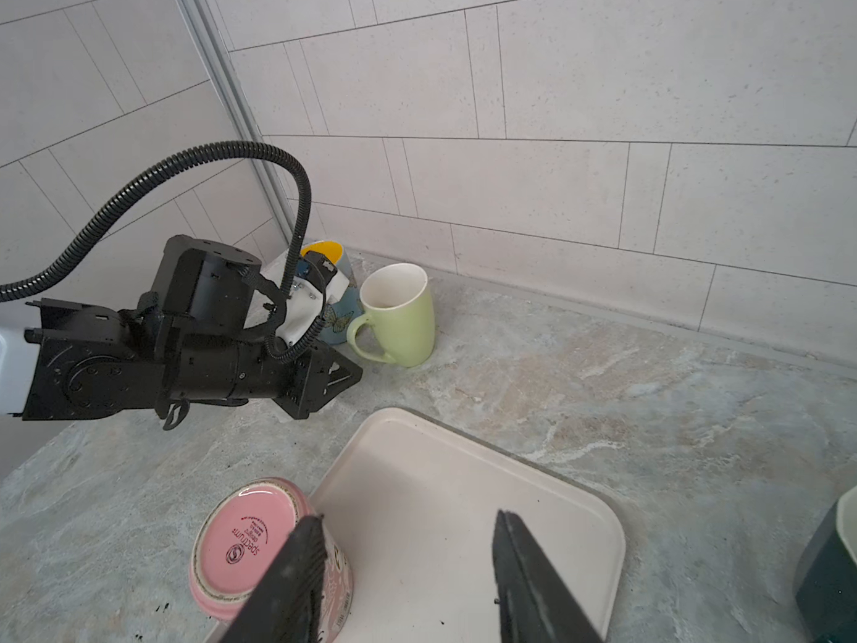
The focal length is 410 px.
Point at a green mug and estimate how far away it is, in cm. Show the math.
Location: (413, 322)
Edges: (362, 305), (434, 320)
Span in the image = √((434 - 362)² + (320 - 305)²) = 74 px
Real span ≈ 8.8 cm
Depth = focal length × real span / span in the image = 410 × 8.8 / 74 = 48.8 cm
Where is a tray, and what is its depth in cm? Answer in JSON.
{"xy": [413, 490], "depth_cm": 41.0}
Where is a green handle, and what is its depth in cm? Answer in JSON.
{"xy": [364, 317], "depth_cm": 47.8}
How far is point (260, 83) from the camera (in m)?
0.703
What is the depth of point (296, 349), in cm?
38.3
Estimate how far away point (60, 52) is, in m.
0.569
